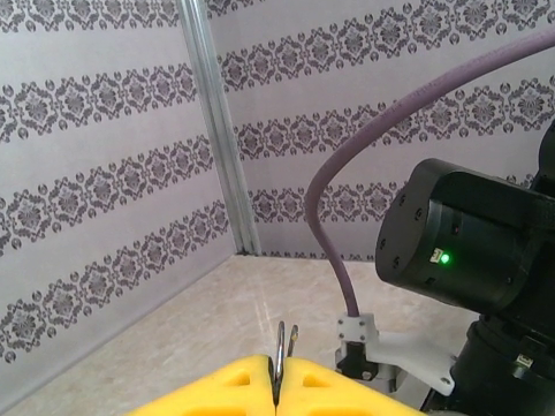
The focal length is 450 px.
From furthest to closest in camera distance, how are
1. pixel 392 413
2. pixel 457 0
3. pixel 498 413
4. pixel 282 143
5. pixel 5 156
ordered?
pixel 282 143 → pixel 457 0 → pixel 5 156 → pixel 498 413 → pixel 392 413

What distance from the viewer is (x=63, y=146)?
64.6cm

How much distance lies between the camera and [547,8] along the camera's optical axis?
0.577 m

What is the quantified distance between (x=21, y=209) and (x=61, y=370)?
23.0 cm

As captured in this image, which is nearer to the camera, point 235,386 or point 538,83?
point 235,386

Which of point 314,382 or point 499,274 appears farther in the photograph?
point 499,274

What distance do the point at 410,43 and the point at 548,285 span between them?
0.537 metres

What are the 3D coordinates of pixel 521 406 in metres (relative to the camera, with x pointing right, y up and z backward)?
(0.127, -0.103, -0.232)

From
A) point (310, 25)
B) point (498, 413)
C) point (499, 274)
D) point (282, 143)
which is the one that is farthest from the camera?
point (282, 143)

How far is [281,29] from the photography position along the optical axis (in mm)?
776

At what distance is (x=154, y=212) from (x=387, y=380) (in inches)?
22.93

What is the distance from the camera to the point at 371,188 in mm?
786

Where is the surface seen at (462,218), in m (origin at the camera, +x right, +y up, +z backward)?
(0.088, -0.005, -0.215)

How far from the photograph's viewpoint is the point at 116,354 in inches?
23.96

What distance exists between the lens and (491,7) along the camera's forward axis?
608 mm

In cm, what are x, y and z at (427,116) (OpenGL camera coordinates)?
(23.0, 13.9, -69.9)

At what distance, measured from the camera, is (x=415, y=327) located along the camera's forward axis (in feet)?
1.737

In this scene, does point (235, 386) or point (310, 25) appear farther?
point (310, 25)

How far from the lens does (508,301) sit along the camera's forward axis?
0.721 ft

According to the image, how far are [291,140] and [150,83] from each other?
0.878 feet

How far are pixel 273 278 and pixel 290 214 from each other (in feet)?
0.599

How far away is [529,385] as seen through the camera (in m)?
0.230

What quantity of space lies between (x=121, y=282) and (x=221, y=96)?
398mm
